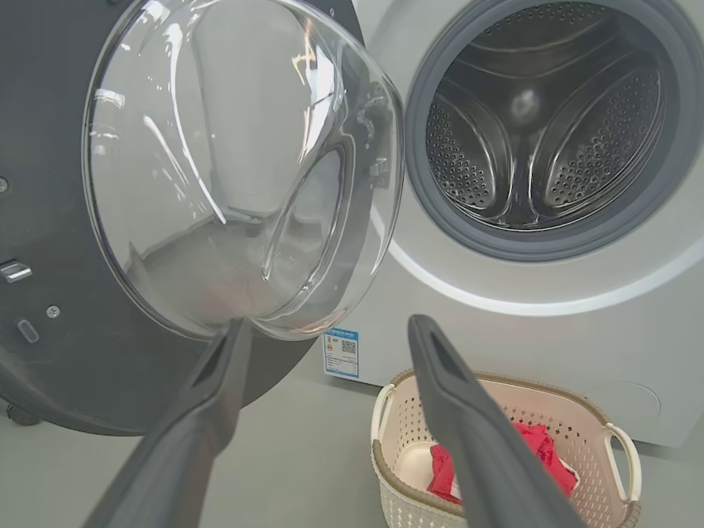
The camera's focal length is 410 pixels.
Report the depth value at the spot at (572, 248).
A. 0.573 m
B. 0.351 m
A. 0.573 m

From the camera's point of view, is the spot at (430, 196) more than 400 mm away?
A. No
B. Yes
B. Yes

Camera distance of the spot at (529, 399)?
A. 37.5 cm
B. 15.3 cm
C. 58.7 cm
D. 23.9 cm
C. 58.7 cm

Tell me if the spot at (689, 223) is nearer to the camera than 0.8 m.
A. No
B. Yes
B. Yes

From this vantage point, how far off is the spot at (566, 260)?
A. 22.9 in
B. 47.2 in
A. 22.9 in

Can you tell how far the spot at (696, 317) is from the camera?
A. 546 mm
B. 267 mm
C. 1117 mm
A. 546 mm

